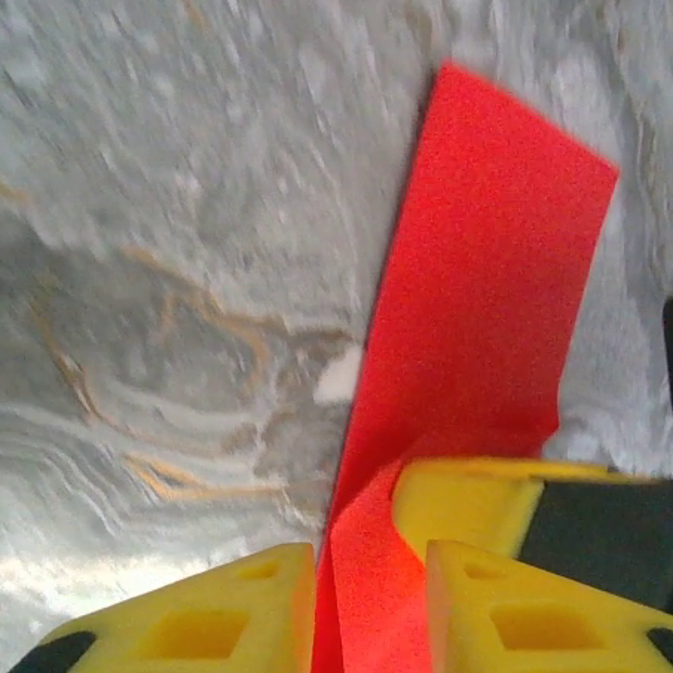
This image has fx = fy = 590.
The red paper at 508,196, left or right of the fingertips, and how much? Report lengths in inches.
Right: 1.7 inches.
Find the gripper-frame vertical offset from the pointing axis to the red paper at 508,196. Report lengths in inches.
Up: 1.5 inches.
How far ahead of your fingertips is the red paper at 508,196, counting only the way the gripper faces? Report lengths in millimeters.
112 millimeters.
